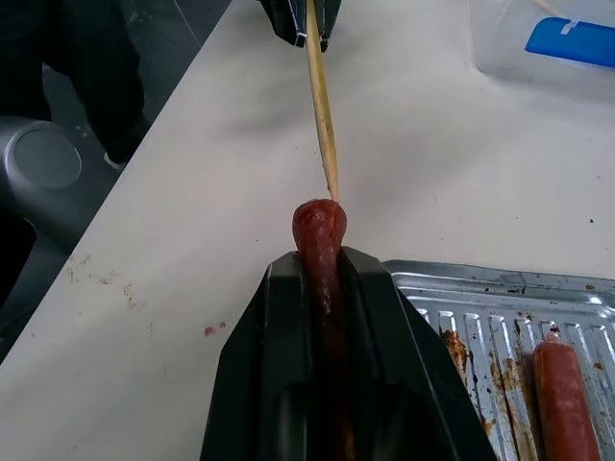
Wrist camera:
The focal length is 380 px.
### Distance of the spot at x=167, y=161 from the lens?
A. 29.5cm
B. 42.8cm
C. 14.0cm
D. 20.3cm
D

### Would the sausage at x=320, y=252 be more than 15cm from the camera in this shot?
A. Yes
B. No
B

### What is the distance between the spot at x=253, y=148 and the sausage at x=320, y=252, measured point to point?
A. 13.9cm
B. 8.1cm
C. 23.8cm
A

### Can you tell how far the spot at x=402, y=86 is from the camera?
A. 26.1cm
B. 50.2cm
A

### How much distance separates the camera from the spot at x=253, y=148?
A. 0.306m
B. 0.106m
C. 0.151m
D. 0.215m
D

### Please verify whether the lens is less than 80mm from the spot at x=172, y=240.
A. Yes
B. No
B

